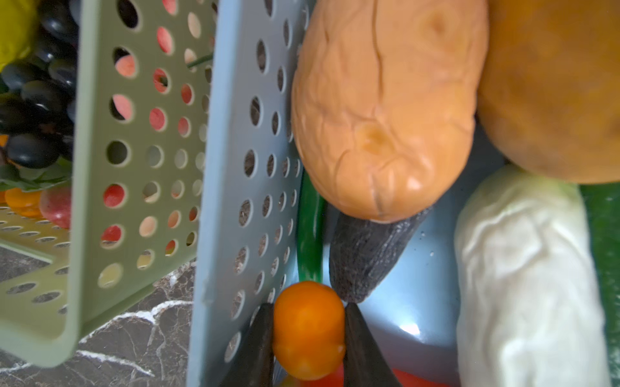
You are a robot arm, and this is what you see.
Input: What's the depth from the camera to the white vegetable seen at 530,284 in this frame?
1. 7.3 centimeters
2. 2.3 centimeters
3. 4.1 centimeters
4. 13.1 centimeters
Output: 1
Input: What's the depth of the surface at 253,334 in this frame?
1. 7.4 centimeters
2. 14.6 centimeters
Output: 1
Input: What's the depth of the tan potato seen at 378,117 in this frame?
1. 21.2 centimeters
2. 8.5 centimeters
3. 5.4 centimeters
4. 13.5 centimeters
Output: 3
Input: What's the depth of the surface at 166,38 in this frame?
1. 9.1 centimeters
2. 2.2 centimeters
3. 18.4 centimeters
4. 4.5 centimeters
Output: 1
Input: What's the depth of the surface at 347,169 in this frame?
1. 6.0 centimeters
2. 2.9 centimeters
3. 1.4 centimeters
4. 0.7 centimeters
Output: 1
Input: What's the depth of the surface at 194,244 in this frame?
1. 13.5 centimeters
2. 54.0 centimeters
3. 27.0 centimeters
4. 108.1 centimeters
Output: 1
